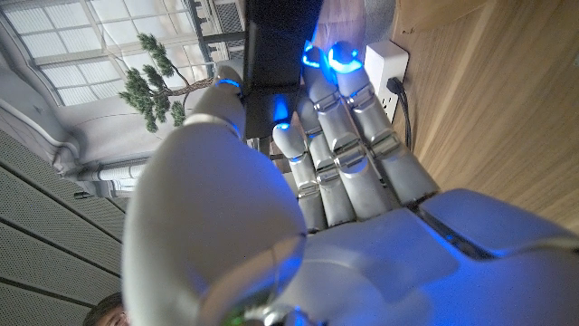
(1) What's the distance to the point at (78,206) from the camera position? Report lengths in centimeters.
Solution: ~125.5 cm
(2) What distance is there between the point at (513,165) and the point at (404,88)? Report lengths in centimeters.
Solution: ~19.8 cm
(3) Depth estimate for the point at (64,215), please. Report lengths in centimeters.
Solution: ~117.5 cm
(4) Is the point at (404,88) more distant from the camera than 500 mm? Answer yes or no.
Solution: No
